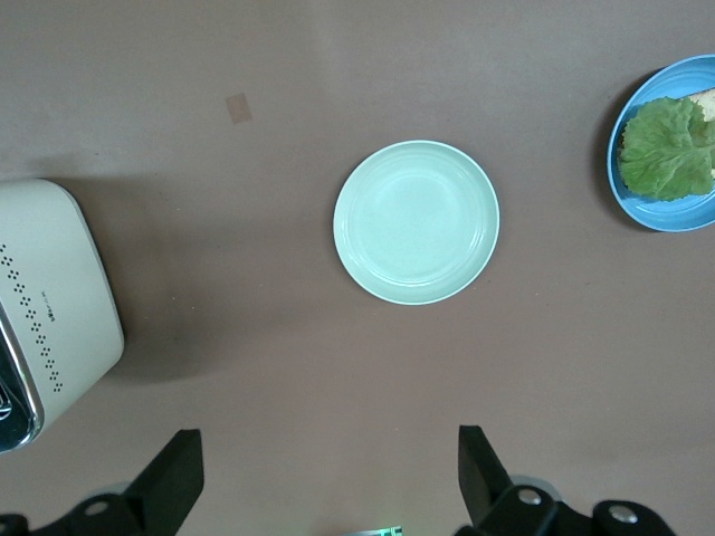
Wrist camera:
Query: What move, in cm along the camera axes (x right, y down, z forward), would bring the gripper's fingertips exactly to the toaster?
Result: (-29.5, 0.7, 27.5)
